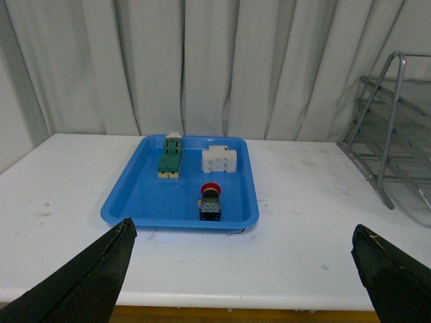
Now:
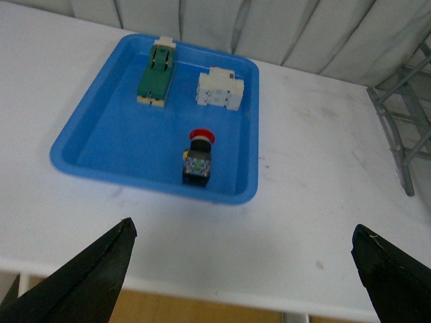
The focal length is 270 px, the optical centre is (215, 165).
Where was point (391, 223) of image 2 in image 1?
[381, 230]
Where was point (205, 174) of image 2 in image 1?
[217, 211]
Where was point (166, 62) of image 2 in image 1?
[176, 147]
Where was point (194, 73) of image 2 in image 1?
[198, 153]
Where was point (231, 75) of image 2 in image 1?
[225, 148]
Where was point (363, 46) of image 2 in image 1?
[319, 112]
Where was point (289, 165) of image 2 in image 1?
[283, 202]
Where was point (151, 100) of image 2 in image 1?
[168, 174]
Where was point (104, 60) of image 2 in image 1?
[130, 156]
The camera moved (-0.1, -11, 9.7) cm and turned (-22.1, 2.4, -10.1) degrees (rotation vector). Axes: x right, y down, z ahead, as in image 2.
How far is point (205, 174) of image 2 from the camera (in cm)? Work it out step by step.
In image 1: (217, 211)
Lens distortion: small
Corrected for the turn = (217, 211) rotated by (22.1, -2.4, 10.1) degrees = (207, 105)
Shift in y = 105 - 174 = -69 px
Pixels from centre = 105 - 165 = -60 px
Depth = (focal length × move down - pixels from centre × move ahead) / shift = (270 × (-11) - (-60) × 9.7) / (-69) = (-2970 - (-582)) / (-69) = -2388 / (-69) = 34.6 cm
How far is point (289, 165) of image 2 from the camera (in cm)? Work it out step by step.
In image 1: (283, 202)
Lens distortion: small
Corrected for the turn = (283, 202) rotated by (22.1, -2.4, 10.1) degrees = (274, 108)
Shift in y = 108 - 165 = -57 px
Pixels from centre = 108 - 165 = -57 px
Depth = (focal length × move down - pixels from centre × move ahead) / shift = (270 × (-11) - (-57) × 9.7) / (-57) = (-2970 - (-552.9)) / (-57) = -2417.1 / (-57) = 42.4 cm
